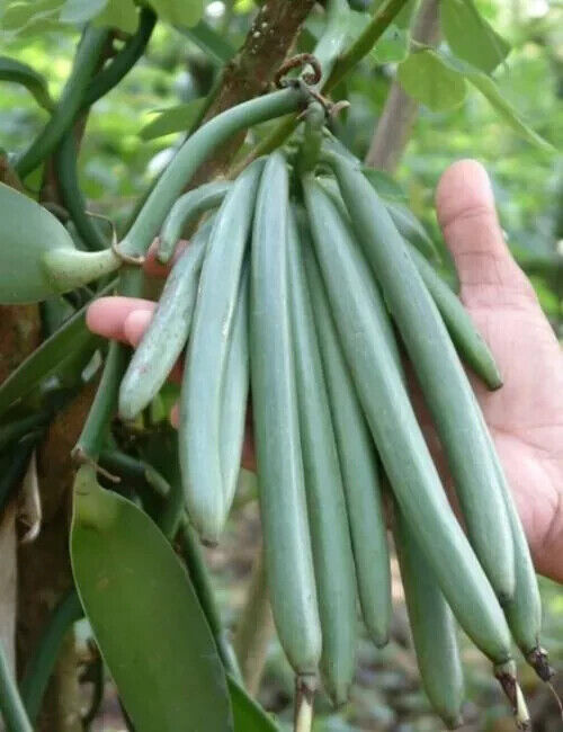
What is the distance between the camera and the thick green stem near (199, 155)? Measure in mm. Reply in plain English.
Depth: 672 mm.
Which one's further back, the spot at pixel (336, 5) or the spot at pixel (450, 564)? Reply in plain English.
The spot at pixel (336, 5) is the farther one.
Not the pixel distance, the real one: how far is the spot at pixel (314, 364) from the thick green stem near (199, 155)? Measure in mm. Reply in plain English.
That's roughly 92 mm.
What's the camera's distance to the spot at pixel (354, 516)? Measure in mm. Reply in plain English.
635 mm from the camera.
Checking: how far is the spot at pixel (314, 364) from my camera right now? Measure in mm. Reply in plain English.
The depth is 666 mm.
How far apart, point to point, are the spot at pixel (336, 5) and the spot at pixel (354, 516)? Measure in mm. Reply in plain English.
Looks like 235 mm.
